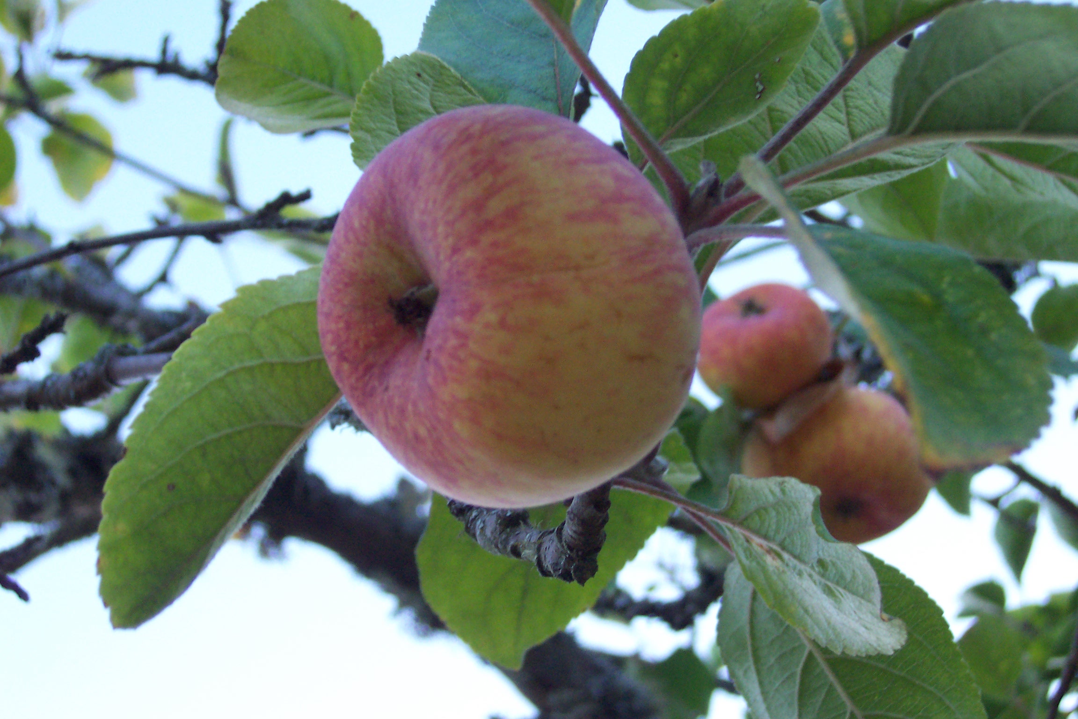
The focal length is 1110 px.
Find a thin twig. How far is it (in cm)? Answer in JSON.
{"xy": [137, 65], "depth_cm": 32.4}
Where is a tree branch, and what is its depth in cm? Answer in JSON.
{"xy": [543, 543], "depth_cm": 21.0}
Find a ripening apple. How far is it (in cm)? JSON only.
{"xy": [509, 308], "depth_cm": 16.3}
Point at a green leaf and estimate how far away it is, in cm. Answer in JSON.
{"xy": [210, 443], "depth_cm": 22.5}
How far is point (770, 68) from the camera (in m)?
0.210
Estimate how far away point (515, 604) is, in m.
0.274
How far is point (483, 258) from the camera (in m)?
0.166
